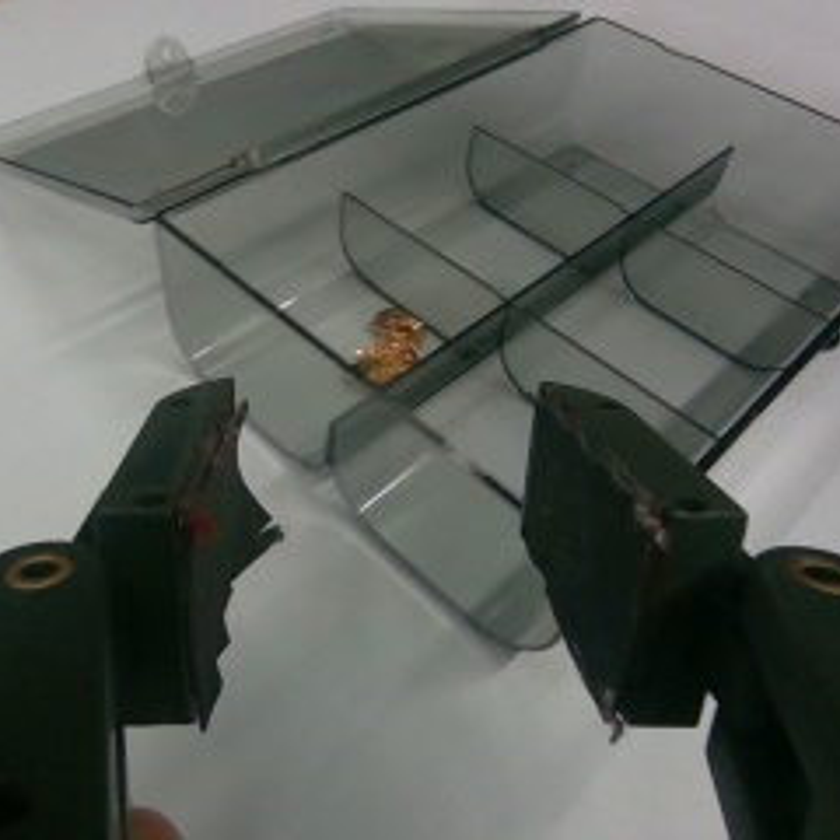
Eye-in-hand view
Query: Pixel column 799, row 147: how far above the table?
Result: 3.6 cm
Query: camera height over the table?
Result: 15.3 cm
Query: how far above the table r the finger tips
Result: 6.1 cm
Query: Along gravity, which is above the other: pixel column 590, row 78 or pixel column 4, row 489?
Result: pixel column 590, row 78
